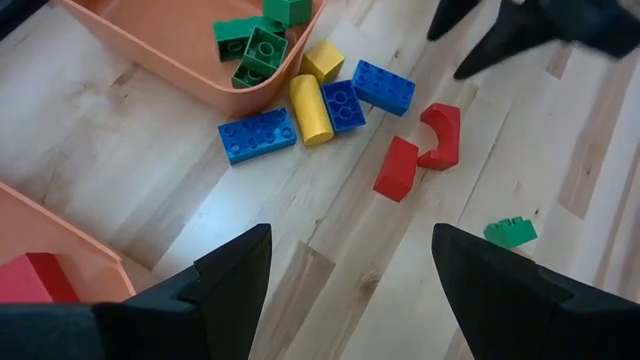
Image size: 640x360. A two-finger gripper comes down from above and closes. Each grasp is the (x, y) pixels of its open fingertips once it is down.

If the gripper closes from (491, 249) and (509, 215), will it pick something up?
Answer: Yes

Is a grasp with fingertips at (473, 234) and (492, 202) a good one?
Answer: No

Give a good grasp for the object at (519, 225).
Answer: [[493, 211], [511, 254]]

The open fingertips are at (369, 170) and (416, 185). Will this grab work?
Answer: Yes

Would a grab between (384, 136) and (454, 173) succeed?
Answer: Yes

